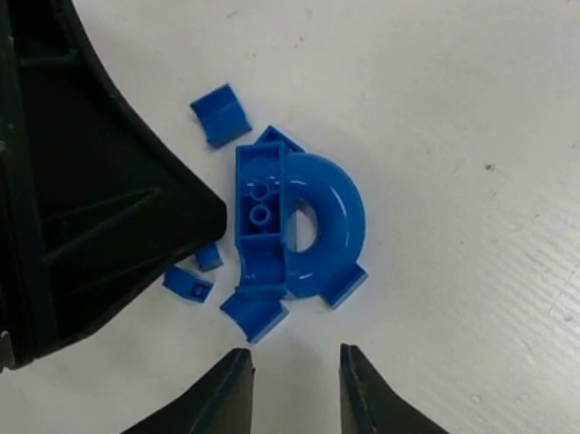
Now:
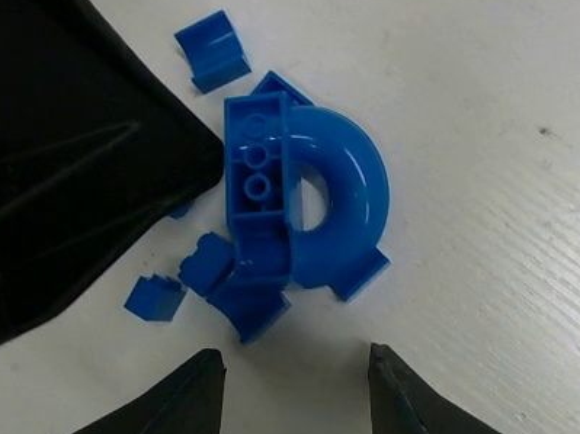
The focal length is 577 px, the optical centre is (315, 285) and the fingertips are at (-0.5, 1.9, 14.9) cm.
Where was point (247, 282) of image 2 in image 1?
[252, 292]
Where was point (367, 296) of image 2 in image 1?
[350, 303]
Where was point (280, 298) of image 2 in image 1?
[279, 306]
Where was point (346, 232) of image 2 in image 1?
[331, 252]
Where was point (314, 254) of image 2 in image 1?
[305, 270]
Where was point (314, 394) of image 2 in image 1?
[308, 384]
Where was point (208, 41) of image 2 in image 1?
[217, 109]
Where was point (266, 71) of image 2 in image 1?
[266, 126]
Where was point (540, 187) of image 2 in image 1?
[487, 212]
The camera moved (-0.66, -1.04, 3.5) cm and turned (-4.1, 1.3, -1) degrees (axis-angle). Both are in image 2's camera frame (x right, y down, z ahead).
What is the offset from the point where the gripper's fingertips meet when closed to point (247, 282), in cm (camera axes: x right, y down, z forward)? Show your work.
In image 1: (252, 292)
Lens distortion: small
Without the rotation = (252, 292) rotated by (4.1, -1.3, 1) degrees = (239, 249)
Disparity in y = 249 - 282 = -33 px
Pixels from centre = 249 - 285 = -36 px
Depth = (focal length × move down - pixels from centre × move ahead) / disparity = (577 × (-1.04) - (-36) × 3.5) / (-33) = (-600.08 - (-126)) / (-33) = -474.08 / (-33) = 14.4 cm
Right of the camera = (x - centre x) × depth / focal length = (247 - 315) × 14.4 / 577 = -1.7 cm
Down from the camera = (y - centre y) × depth / focal length = (282 - 285) × 14.4 / 577 = -0.1 cm
From the fingertips = (right, down, depth) - fingertips = (-1.7, -0.1, 14.4) - (-0.5, 1.9, 14.9) = (-1.2, -2.0, -0.5) cm
Between the fingers? maybe
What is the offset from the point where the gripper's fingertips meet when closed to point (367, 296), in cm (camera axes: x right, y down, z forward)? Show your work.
In image 1: (350, 303)
Lens distortion: small
Without the rotation = (350, 303) rotated by (4.1, -1.3, 1) degrees = (337, 262)
Disparity in y = 262 - 296 = -34 px
Pixels from centre = 262 - 285 = -23 px
Depth = (focal length × move down - pixels from centre × move ahead) / disparity = (577 × (-1.04) - (-23) × 3.5) / (-34) = (-600.08 - (-80.5)) / (-34) = -519.58 / (-34) = 15.3 cm
Right of the camera = (x - centre x) × depth / focal length = (367 - 315) × 15.3 / 577 = 1.4 cm
Down from the camera = (y - centre y) × depth / focal length = (296 - 285) × 15.3 / 577 = 0.3 cm
From the fingertips = (right, down, depth) - fingertips = (1.4, 0.3, 15.3) - (-0.5, 1.9, 14.9) = (1.9, -1.6, 0.4) cm
Between the fingers? maybe
